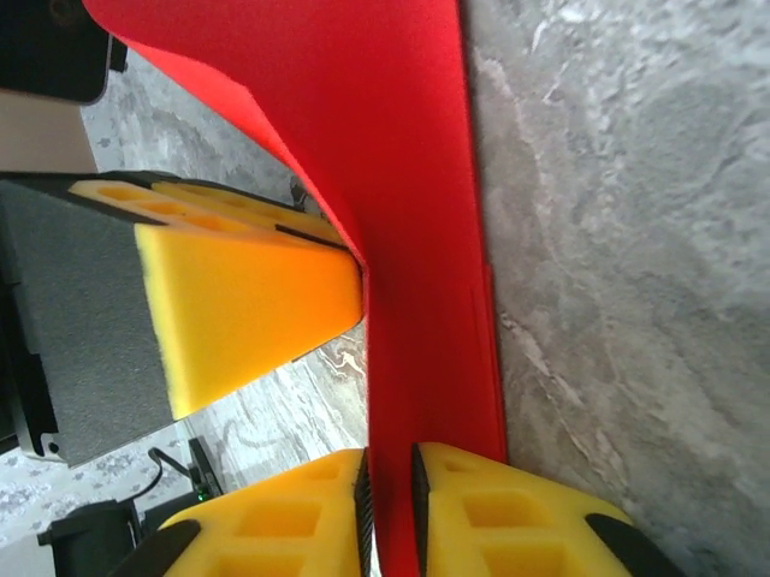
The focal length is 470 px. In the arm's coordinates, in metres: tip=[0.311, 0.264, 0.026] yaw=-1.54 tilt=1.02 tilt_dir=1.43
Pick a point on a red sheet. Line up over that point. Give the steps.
Red sheet: pixel (345, 87)
Spot straight below the gripper: (391, 466)
Gap right in the image ≈ -0.012 m
Gap up in the image ≈ 0.071 m
Image right, in the arm's axes = (cos(yaw), sin(yaw)) = (cos(-1.54), sin(-1.54)) = (0.031, -1.000)
Image up, in the arm's axes = (-sin(yaw), cos(yaw)) = (1.000, 0.031)
Move = gap right × image right + gap up × image up = -0.012 × (0.031, -1.000) + 0.071 × (1.000, 0.031) = (0.071, 0.014) m
New position = tip + move = (0.311, 0.264) + (0.071, 0.014) = (0.382, 0.278) m
Distance to move = √(0.071² + 0.014²) = 0.072 m
Already lined up (within 0.02 m)? 0.072 ≥ 0.02, so no
